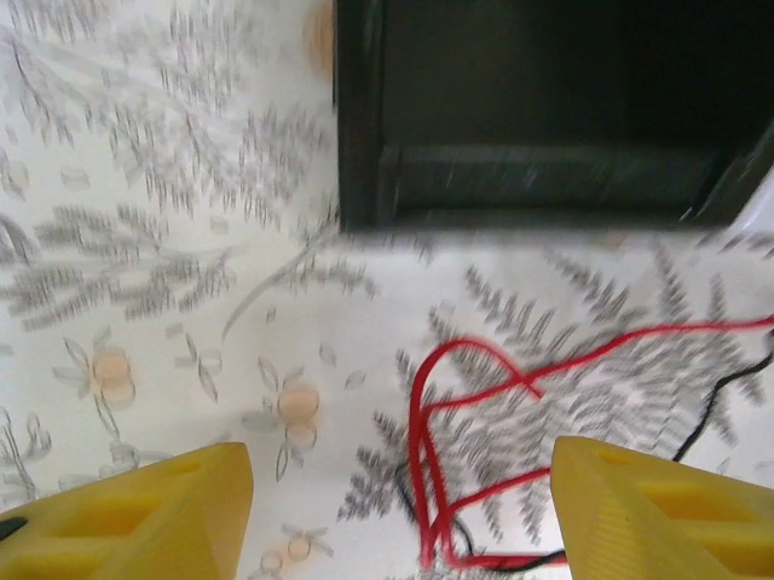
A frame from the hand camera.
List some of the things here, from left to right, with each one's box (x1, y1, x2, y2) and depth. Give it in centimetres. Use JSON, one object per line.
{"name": "black plastic box", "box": [335, 0, 774, 231], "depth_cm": 16.6}
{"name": "red wire", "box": [408, 315, 774, 569], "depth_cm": 15.3}

